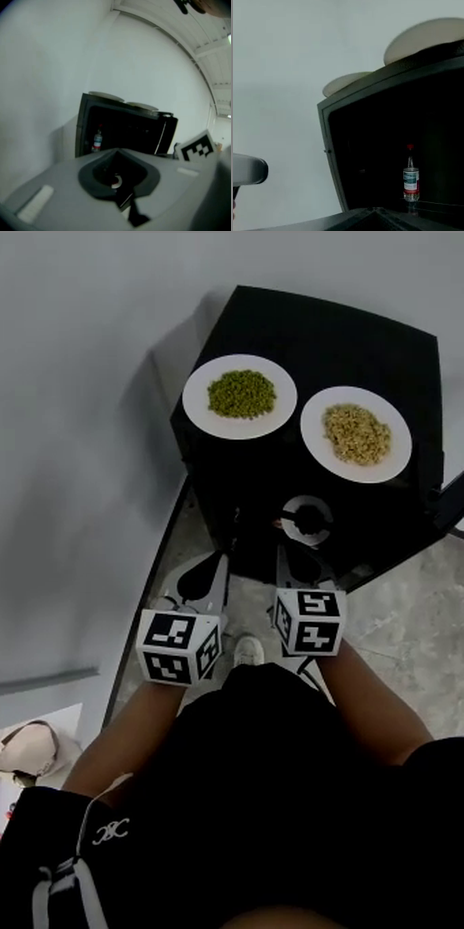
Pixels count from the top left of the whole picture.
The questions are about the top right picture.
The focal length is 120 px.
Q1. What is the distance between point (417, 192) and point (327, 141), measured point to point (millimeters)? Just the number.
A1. 365

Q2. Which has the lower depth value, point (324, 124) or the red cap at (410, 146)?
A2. point (324, 124)

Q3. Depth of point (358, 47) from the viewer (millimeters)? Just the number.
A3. 755

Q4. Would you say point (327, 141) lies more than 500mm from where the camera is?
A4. no

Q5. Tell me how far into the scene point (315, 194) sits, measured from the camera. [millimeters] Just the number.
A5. 470

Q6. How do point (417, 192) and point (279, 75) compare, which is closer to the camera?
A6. point (417, 192)

